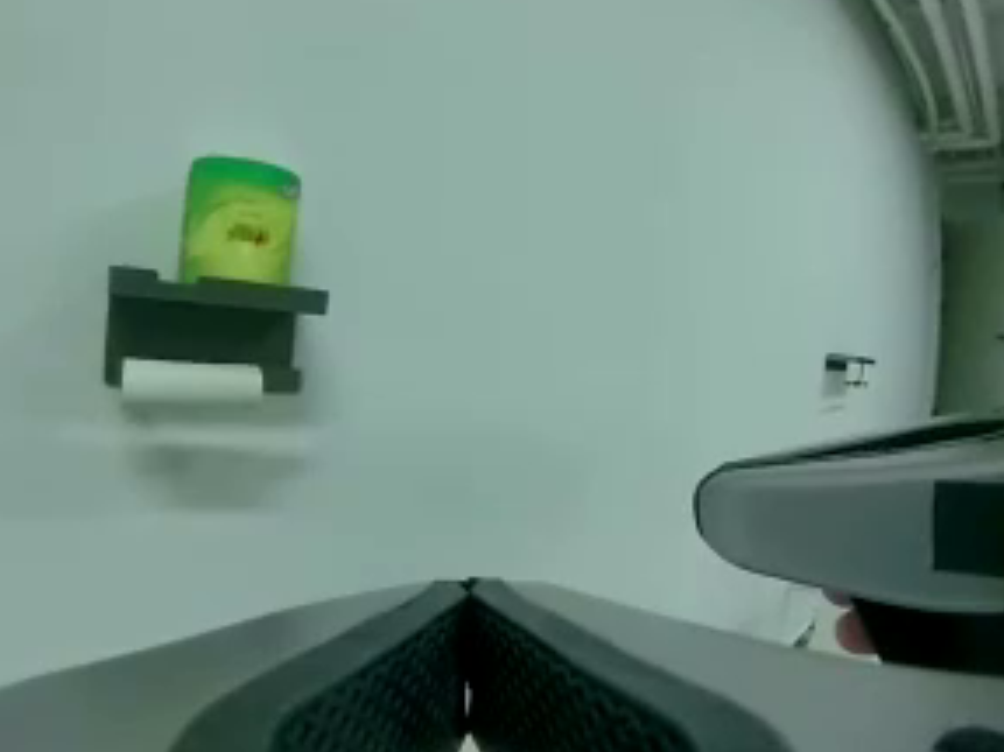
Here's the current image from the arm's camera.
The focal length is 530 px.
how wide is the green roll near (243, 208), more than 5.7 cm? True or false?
True
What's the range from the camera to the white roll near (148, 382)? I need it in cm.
33.9 cm
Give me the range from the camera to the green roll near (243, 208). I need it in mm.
380 mm
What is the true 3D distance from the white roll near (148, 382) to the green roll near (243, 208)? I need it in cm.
14.7 cm
